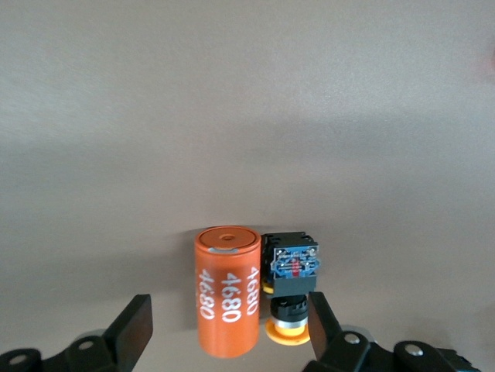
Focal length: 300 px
With 10 millimeters more along my pointing direction, would I still be short of the orange cylinder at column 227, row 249?

Yes

Shift needed to aim at the orange cylinder, excluding any forward motion?

4 millimeters left / 20 millimeters up

